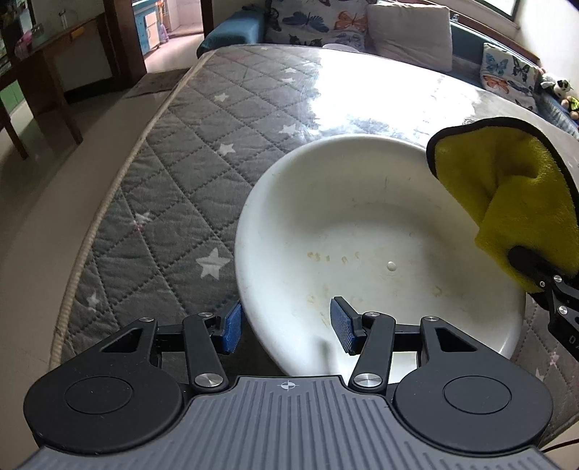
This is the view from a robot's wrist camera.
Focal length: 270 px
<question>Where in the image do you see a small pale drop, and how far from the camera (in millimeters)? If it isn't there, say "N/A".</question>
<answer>(391, 266), 200 mm</answer>
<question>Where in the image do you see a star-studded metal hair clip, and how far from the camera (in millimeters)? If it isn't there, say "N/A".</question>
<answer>N/A</answer>
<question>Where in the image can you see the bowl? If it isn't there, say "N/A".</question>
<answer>(380, 231)</answer>
